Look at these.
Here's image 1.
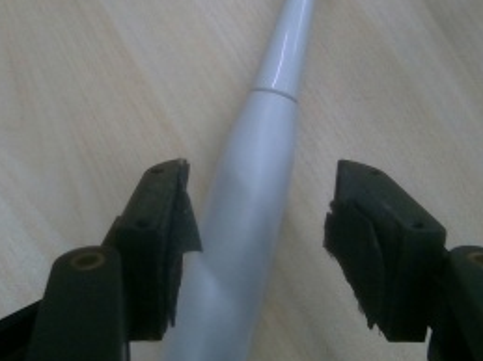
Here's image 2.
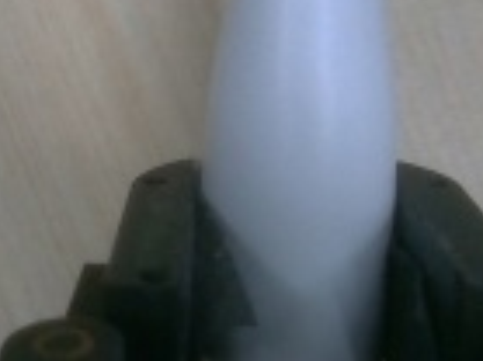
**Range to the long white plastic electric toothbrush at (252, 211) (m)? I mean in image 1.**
about 0.100 m

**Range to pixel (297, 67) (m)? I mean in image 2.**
about 0.081 m

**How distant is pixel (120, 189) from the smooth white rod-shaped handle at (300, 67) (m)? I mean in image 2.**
about 0.058 m

